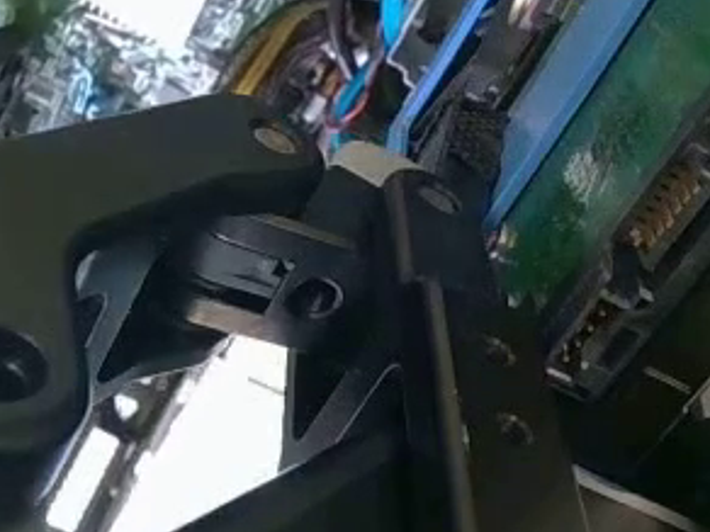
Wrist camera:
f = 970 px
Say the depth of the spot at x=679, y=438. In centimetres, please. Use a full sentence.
From the lens, the spot at x=679, y=438 is about 10.6 cm away.
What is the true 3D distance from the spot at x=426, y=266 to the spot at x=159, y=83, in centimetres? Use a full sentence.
As the crow flies, the spot at x=426, y=266 to the spot at x=159, y=83 is 32.4 cm.
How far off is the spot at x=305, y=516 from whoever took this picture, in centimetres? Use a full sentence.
The spot at x=305, y=516 has a depth from the camera of 7.5 cm.
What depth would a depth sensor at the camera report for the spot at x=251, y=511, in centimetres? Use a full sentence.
The spot at x=251, y=511 has a depth from the camera of 7.4 cm.
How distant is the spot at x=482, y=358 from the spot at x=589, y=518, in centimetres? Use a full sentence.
From the spot at x=589, y=518 to the spot at x=482, y=358 it is 1.8 cm.
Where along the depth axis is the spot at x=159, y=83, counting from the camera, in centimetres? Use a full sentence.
The spot at x=159, y=83 lies at roughly 40.4 cm from the camera.
